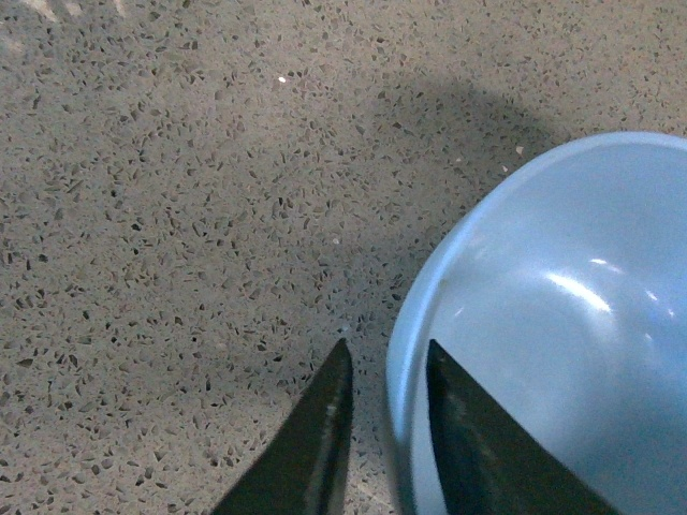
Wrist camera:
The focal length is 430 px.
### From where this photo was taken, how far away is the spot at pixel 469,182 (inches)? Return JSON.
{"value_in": 6.1}

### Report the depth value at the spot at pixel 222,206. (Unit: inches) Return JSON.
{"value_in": 5.2}

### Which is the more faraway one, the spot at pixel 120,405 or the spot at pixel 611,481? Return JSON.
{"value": "spot at pixel 611,481"}

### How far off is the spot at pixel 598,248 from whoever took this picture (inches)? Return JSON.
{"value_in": 5.5}

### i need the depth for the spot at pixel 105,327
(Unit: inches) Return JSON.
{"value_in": 4.8}

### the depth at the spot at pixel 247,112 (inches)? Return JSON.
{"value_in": 5.5}

